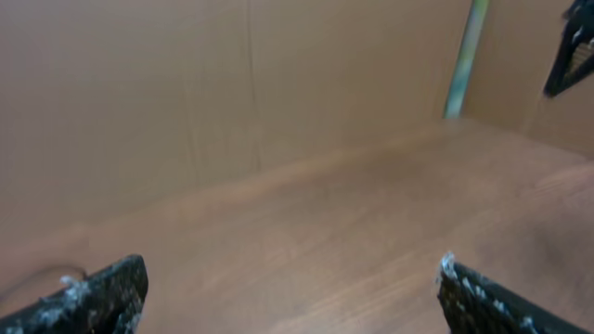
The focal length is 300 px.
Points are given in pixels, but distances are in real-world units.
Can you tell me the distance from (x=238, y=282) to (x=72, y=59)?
0.43 m

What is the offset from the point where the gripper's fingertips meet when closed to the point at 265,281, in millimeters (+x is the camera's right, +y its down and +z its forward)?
(-48, 139, 361)

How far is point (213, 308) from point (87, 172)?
0.35 metres

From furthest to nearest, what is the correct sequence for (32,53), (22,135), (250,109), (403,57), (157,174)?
1. (403,57)
2. (250,109)
3. (157,174)
4. (22,135)
5. (32,53)

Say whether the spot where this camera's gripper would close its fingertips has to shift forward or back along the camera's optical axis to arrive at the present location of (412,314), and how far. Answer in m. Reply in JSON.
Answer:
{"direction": "forward", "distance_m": 0.309}

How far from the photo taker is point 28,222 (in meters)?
0.53

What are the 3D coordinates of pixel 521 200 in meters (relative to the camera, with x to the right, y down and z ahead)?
(0.461, 0.069, 0.618)

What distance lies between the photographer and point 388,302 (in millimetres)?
420

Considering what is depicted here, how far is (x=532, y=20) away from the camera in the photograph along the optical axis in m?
0.80

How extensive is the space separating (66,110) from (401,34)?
76.3cm

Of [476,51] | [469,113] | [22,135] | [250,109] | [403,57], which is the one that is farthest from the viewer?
[469,113]

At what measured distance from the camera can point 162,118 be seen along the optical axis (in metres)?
0.58

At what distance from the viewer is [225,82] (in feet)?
2.00

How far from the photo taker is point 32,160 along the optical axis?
499mm

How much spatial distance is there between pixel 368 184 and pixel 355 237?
18.2 centimetres

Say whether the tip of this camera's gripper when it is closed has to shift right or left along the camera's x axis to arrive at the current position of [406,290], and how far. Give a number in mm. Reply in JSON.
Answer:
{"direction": "right", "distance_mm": 158}

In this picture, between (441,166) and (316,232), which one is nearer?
(316,232)

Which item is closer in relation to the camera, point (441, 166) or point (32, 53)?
point (32, 53)

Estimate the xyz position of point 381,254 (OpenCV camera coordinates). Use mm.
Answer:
(139, 144, 499)

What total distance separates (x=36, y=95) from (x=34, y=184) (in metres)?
0.15

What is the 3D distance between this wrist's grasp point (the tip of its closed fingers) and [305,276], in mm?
393

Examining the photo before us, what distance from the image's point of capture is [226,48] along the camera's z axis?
0.58 m

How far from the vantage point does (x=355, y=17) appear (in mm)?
698

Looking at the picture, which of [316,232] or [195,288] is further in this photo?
[316,232]

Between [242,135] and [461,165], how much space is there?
542mm

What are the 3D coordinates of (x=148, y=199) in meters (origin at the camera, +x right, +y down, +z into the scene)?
(-0.312, 0.068, 0.626)

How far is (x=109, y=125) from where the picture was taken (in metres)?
0.54
